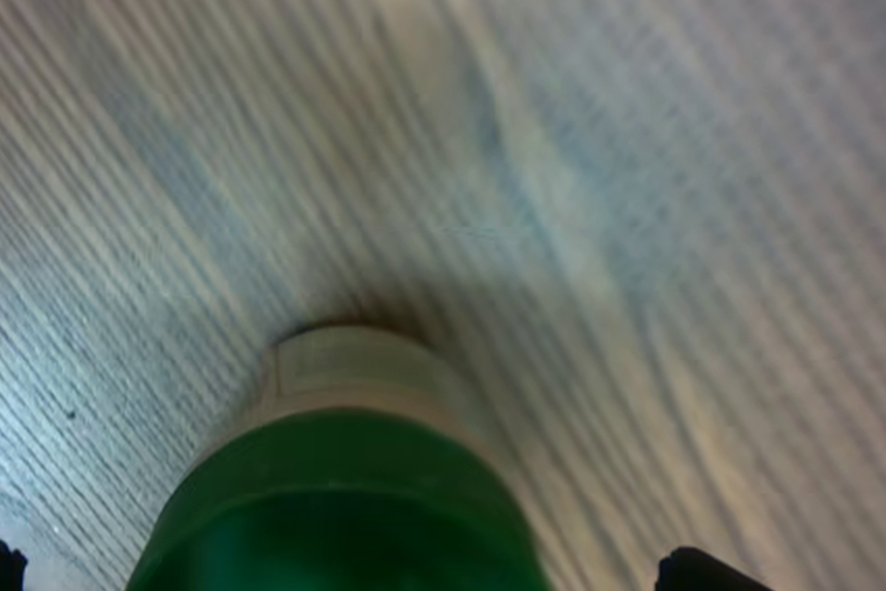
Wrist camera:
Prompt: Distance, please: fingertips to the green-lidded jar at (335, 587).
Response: about 0.4 inches

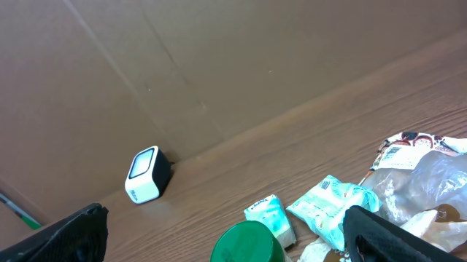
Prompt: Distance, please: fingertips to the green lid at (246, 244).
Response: about 5.6 inches

